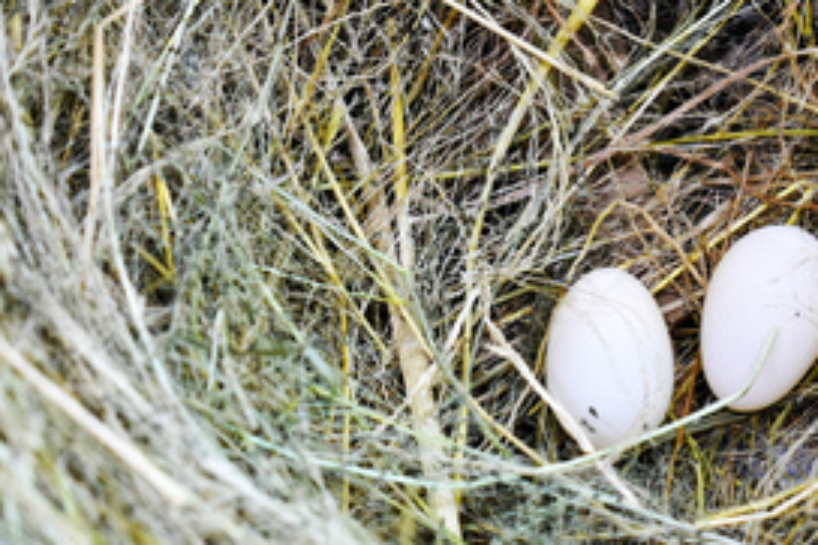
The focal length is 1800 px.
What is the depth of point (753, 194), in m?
0.255
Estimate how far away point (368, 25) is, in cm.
25.2
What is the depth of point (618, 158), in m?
0.260
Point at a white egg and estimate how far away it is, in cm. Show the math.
Location: (768, 314)
Endpoints: (735, 407), (798, 230)
Apparent size = sqrt((798 - 735)^2 + (407 - 230)^2) = 188 px
True size: about 2.5 cm
Distance = focal length * true size / apparent size = 1800 * 2.5 / 188 = 23.9 cm
